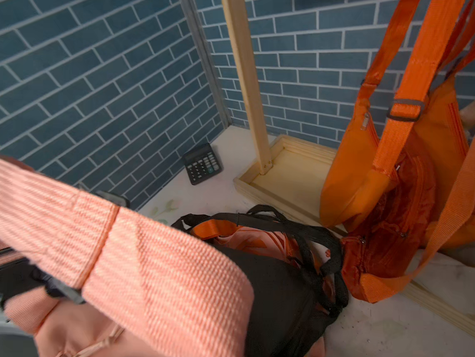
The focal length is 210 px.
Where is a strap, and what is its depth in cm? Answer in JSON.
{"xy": [406, 108], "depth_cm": 24.0}
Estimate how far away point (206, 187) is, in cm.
72.2
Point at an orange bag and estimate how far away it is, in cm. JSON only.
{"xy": [402, 189], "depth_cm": 38.1}
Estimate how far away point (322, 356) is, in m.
0.353
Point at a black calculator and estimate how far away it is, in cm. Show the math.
Position in the image: (202, 166)
Opposite edges: (186, 170), (215, 156)
Apparent span = √((215 - 186)² + (170 - 156)²) = 32 px
Actual span ≈ 11.6 cm
Distance from the camera = focal length × actual span / apparent span = 210 × 11.6 / 32 = 76.1 cm
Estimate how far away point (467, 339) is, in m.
0.330
